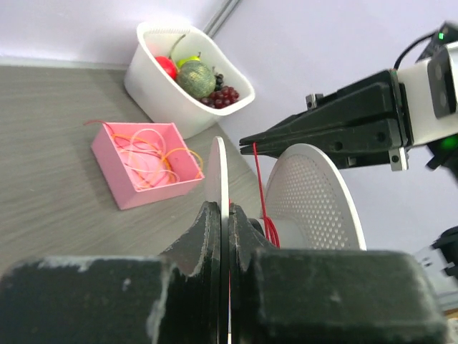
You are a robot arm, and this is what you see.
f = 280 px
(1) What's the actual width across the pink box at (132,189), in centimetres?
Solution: Roughly 18.1 cm
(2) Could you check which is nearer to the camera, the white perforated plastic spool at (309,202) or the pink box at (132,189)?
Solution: The white perforated plastic spool
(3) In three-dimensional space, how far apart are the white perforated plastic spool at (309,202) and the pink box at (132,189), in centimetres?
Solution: Roughly 36.5 cm
